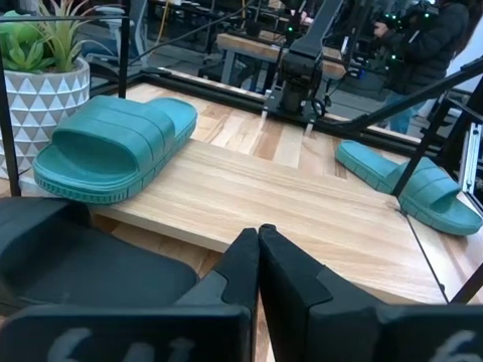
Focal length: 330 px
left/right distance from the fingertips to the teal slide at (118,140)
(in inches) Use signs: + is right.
-4.3
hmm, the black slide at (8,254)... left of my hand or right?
left
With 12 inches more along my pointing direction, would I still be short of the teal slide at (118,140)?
no
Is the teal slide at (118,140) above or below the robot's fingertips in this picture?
above
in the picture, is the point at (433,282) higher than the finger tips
no
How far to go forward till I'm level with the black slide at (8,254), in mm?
88
